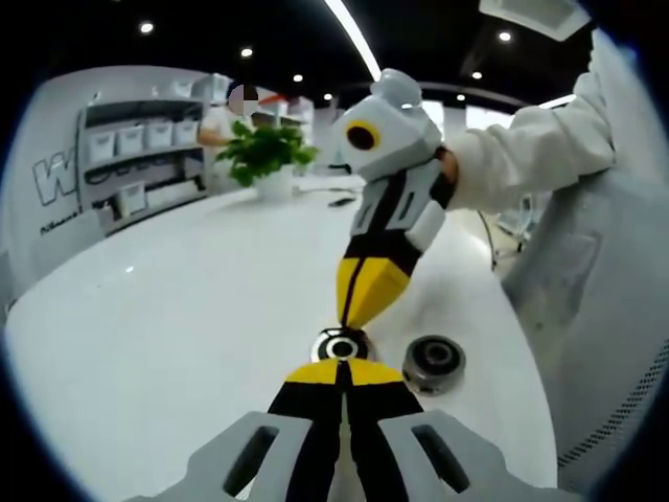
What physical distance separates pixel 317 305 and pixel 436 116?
5518mm

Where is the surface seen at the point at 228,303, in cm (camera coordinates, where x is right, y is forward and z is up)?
(-11.6, 20.7, -4.8)

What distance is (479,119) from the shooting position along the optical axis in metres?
3.679

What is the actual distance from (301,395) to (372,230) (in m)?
0.120

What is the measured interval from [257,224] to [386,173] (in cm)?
37.7

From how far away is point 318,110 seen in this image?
4.452 meters

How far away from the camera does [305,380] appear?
0.281 ft

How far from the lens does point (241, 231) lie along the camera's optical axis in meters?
0.431

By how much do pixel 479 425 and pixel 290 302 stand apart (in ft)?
0.631

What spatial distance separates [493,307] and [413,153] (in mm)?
172

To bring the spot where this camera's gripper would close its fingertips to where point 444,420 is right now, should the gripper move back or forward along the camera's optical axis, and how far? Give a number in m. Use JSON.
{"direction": "back", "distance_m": 0.064}

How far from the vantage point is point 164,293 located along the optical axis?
0.217m

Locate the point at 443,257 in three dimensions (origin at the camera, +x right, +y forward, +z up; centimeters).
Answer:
(15.1, 30.0, -0.1)

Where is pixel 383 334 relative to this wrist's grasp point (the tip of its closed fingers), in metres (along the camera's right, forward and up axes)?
(0.032, 0.055, -0.004)

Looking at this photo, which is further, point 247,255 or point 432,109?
point 432,109

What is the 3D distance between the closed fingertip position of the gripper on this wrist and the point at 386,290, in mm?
49

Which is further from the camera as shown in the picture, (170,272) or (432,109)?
(432,109)

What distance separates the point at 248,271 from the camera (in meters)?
0.274

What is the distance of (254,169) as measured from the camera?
2.172 feet

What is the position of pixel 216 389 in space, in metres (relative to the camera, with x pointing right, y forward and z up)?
(-0.083, 0.114, -0.090)

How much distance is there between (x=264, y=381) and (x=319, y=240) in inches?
10.67

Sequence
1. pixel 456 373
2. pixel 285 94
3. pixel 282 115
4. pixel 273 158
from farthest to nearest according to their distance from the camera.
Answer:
pixel 285 94 > pixel 282 115 > pixel 273 158 > pixel 456 373

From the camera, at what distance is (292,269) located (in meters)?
0.276

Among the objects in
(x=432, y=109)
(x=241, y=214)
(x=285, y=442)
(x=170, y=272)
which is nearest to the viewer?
(x=285, y=442)

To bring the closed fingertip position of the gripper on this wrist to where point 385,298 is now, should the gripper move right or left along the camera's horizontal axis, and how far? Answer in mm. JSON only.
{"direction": "right", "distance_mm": 25}

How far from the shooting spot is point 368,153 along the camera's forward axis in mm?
161

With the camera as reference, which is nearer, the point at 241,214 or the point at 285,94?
the point at 241,214
